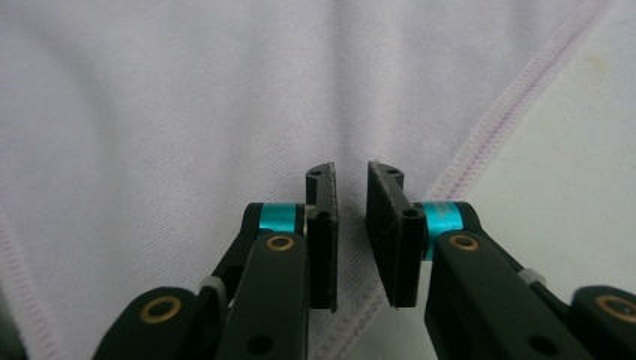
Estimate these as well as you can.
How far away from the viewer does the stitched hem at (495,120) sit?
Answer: 12.9 centimeters
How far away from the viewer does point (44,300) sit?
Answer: 10.0 centimeters
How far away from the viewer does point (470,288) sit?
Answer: 5.3 centimeters
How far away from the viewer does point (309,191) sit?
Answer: 9.2 centimeters
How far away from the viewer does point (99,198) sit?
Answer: 11.6 centimeters
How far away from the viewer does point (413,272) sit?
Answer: 7.3 centimeters
